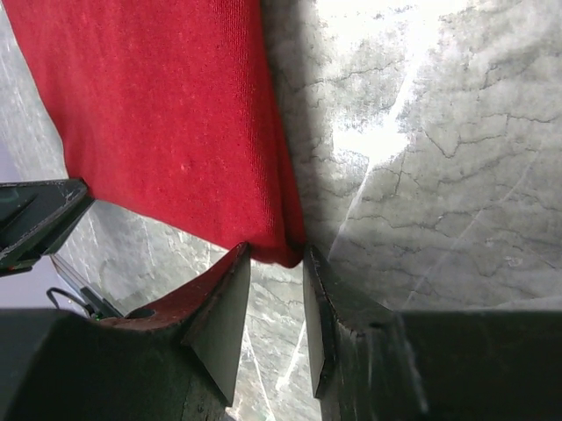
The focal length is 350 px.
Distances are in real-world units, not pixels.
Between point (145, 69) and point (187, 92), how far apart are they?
0.031 meters

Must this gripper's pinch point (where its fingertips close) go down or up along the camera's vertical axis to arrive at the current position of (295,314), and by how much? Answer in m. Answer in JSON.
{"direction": "down", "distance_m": 0.036}

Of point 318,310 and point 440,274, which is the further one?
point 440,274

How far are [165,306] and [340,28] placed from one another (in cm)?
9.1

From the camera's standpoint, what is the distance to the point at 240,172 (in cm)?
14.3

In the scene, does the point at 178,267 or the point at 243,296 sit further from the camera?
the point at 178,267

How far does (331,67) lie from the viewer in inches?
4.28

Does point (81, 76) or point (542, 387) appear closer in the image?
point (542, 387)

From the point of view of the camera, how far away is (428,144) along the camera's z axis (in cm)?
9.8

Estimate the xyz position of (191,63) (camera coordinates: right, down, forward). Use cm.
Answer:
(-3.8, -5.8, 13.6)

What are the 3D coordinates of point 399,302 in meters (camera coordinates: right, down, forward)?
(0.041, 0.035, 0.129)

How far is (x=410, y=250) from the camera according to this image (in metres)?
0.116

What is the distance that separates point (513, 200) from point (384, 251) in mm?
46

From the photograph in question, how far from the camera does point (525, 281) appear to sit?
0.311 ft

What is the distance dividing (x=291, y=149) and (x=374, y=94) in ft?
0.136

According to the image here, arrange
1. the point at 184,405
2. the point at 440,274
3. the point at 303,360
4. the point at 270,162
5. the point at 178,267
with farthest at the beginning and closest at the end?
the point at 178,267
the point at 303,360
the point at 270,162
the point at 440,274
the point at 184,405

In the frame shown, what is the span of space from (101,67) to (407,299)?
191 mm

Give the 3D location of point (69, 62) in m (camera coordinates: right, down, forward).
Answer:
(-0.134, -0.090, 0.209)

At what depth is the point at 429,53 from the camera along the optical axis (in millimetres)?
88

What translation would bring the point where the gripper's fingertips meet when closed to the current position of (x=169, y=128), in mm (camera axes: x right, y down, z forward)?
(-52, -57, 17)

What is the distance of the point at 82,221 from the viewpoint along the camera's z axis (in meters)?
0.410

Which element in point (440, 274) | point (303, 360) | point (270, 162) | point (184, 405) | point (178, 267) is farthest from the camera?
point (178, 267)

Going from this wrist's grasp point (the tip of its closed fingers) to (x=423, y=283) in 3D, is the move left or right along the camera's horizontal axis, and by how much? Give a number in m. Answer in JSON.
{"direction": "right", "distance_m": 0.052}

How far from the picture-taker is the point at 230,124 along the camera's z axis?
135mm

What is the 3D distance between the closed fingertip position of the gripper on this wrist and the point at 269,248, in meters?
0.003

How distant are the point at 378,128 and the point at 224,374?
87mm

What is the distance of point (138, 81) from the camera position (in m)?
0.167
